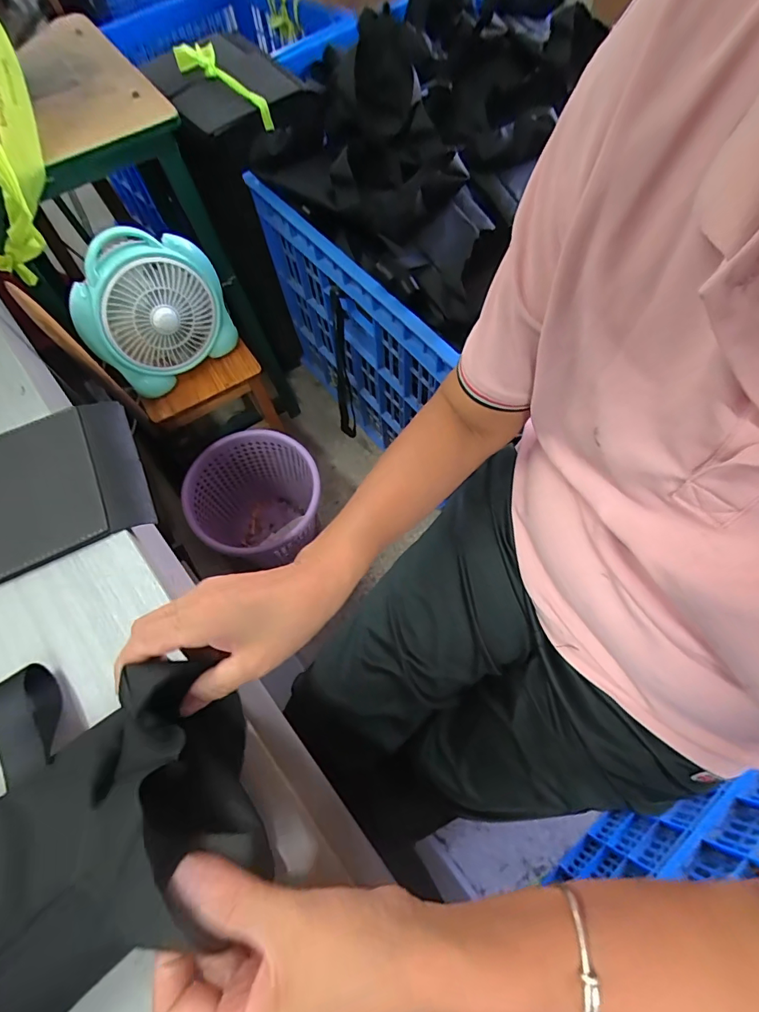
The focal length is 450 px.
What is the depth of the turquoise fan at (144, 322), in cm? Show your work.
Edge pixels: (102, 231), (193, 369)
Physical size: about 28.8 cm
Size in pixels = sqrt((193 - 102)^2 + (369 - 231)^2) = 165 px
Depth = focal length * physical size / size in pixels = 450 * 28.8 / 165 = 78.5 cm
